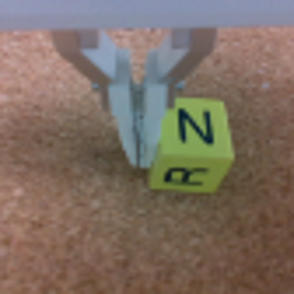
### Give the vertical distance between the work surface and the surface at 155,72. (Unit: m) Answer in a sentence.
Its height is 0.024 meters.

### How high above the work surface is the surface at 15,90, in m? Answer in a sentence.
It's 0.000 meters up.

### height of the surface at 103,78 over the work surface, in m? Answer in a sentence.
It's 0.025 meters up.

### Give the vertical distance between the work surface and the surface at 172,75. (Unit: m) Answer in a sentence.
It's 0.031 meters up.

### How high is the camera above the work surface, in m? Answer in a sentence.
It's 0.169 meters up.

